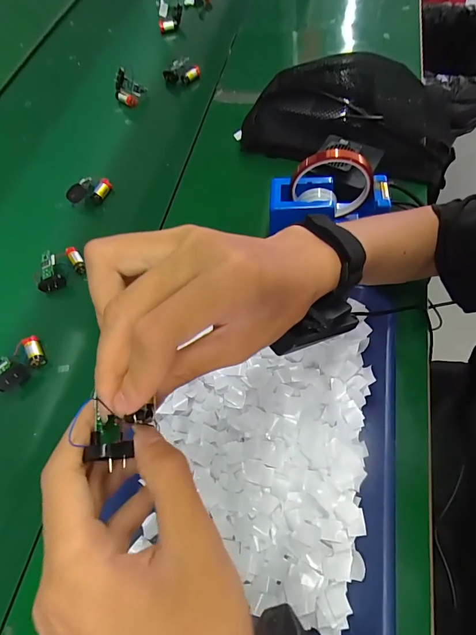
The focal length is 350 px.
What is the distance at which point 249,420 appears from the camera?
342 millimetres

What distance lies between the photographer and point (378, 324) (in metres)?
0.366

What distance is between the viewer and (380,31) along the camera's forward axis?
0.733 m

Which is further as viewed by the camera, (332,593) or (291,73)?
(291,73)

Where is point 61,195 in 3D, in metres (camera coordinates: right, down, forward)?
(-0.260, -0.180, 0.519)

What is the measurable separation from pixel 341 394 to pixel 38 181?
0.551 meters

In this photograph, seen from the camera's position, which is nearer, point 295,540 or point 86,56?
point 295,540

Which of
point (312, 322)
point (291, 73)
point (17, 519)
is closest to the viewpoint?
point (312, 322)

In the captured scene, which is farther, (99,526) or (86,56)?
(86,56)

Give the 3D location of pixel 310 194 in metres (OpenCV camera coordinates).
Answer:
(0.079, -0.134, 0.382)

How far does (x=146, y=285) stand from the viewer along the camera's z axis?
15.2 cm

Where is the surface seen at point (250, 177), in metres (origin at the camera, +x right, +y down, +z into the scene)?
(0.020, -0.224, 0.561)

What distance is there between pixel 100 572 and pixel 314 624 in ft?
0.775

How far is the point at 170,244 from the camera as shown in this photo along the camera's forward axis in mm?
167

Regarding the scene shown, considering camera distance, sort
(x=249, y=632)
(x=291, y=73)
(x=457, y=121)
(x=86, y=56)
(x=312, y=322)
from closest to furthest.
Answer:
(x=249, y=632) < (x=312, y=322) < (x=291, y=73) < (x=86, y=56) < (x=457, y=121)

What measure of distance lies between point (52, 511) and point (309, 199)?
1.161 feet

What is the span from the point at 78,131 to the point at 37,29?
26.4cm

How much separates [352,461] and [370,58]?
53.3 centimetres

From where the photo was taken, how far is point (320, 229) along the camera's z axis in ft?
0.749

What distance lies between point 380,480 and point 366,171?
0.296 meters

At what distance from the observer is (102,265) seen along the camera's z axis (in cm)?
15.7

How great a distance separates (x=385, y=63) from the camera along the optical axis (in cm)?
50.6

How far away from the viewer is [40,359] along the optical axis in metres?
0.402
